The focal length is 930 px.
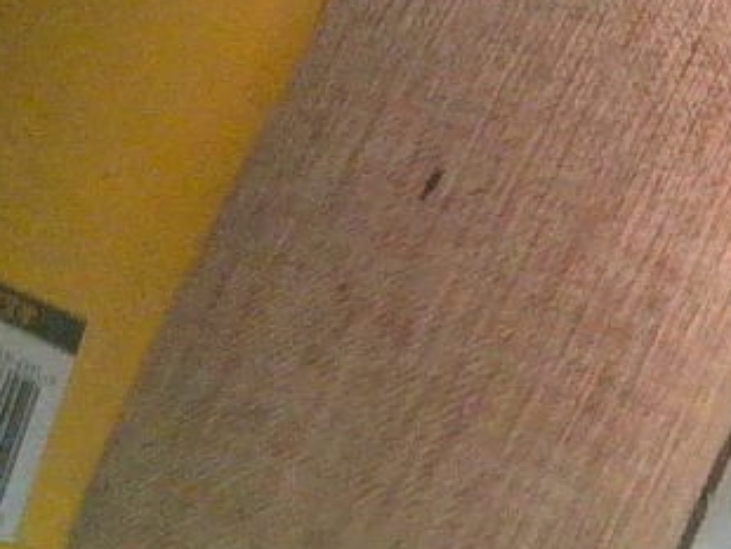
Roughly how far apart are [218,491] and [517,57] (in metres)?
0.050

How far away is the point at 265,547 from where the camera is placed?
3.44 inches

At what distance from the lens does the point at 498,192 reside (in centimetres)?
8.4

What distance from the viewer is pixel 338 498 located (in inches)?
3.36

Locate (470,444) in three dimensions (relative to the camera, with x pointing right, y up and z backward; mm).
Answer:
(9, -15, -81)

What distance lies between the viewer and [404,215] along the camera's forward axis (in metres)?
0.087

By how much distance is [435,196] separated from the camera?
0.282 feet

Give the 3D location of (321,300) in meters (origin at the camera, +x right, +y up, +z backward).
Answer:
(-0.004, -0.002, -0.090)

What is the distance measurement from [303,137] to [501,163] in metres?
0.022

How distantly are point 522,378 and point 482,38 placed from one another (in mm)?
32

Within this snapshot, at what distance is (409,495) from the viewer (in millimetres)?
83

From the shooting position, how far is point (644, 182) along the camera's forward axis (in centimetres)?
8.0

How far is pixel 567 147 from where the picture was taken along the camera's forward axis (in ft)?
0.269

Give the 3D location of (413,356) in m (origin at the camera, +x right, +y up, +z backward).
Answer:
(0.004, -0.007, -0.084)

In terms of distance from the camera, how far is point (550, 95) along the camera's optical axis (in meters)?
0.083

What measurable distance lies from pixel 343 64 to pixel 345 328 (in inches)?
1.06
